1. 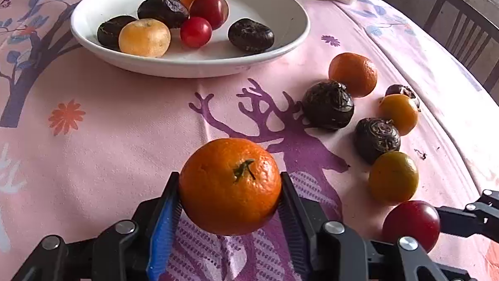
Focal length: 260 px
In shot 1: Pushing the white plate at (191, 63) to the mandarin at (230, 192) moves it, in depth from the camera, closer
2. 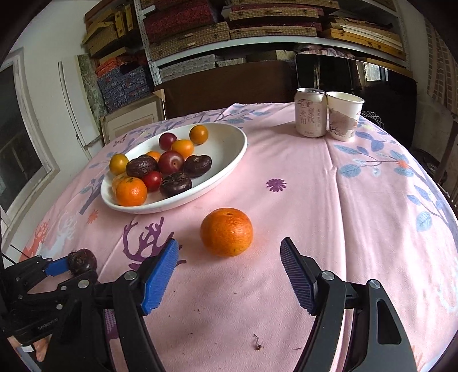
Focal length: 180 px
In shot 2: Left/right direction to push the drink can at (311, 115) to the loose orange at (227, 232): left.
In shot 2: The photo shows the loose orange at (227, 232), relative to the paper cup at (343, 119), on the left.
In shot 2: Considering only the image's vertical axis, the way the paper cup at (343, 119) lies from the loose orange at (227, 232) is up.
